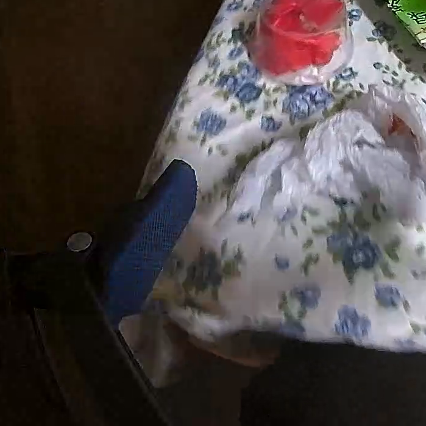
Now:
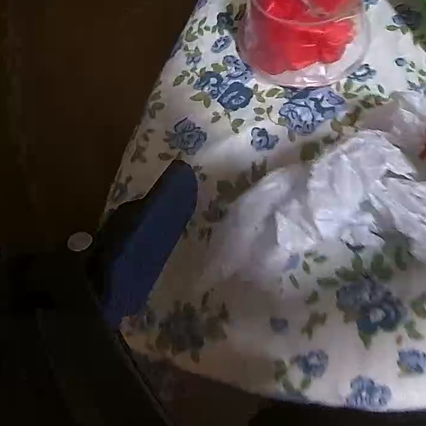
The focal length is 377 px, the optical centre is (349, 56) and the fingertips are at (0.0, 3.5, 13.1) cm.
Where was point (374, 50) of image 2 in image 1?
[356, 56]
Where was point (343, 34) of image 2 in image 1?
[331, 43]
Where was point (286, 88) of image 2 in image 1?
[288, 85]
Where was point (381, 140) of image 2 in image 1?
[357, 116]
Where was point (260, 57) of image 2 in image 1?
[267, 62]
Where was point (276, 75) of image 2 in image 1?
[280, 76]
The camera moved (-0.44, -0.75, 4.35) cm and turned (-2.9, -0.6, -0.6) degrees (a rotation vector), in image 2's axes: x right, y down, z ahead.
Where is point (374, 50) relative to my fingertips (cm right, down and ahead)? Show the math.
Match in image 1: (356, 56)
Lens distortion: small
Without the rotation = (356, 56) rotated by (2.9, 0.6, 0.6) degrees = (360, 37)
Disparity in x = 360 − 374 = -14 px
Pixels from centre = 360 − 349 = 11 px
Depth = (focal length × move right − pixels from centre × move ahead) / disparity = (377 × (-0.44) − 11 × 4.35) / (-14) = (-165.88 − 47.85) / (-14) = -213.73 / (-14) = 15.3 cm
Right of the camera = (x − centre x) × depth / focal length = (374 − 349) × 15.3 / 377 = 1.0 cm
Down from the camera = (y − centre y) × depth / focal length = (50 − 56) × 15.3 / 377 = -0.2 cm
Offset = (right, down, depth) − fingertips = (1.0, -0.2, 15.3) − (0.0, 3.5, 13.1) = (1.0, -3.7, 2.2) cm
Between the fingers? no
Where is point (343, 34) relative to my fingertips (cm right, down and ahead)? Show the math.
Match in image 1: (331, 43)
Lens distortion: small
Without the rotation = (331, 43) rotated by (2.9, 0.6, 0.6) degrees = (335, 24)
Disparity in y = 24 − 34 = -10 px
Pixels from centre = 24 − 56 = -32 px
Depth = (focal length × move down − pixels from centre × move ahead) / disparity = (377 × (-0.75) − (-32) × 4.35) / (-10) = (-282.75 − (-139.2)) / (-10) = -143.55 / (-10) = 14.4 cm
Right of the camera = (x − centre x) × depth / focal length = (343 − 349) × 14.4 / 377 = -0.2 cm
Down from the camera = (y − centre y) × depth / focal length = (34 − 56) × 14.4 / 377 = -0.8 cm
Offset = (right, down, depth) − fingertips = (-0.2, -0.8, 14.4) − (0.0, 3.5, 13.1) = (-0.2, -4.3, 1.3) cm
Between the fingers? no
